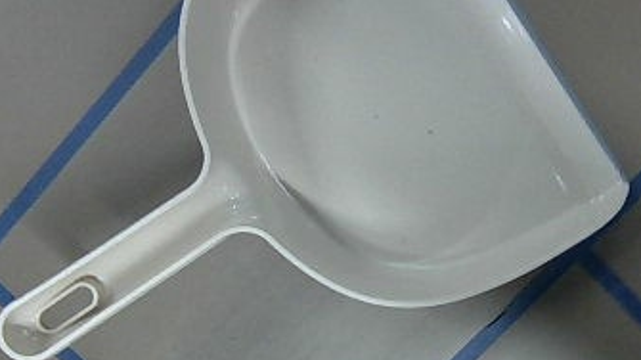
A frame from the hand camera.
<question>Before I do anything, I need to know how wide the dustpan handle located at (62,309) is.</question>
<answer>The dustpan handle located at (62,309): about 2.9 cm.</answer>
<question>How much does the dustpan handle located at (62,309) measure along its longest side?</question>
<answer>Roughly 12.9 cm at its longest.</answer>
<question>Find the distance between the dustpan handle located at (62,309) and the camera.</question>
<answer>Roughly 42.1 cm.</answer>
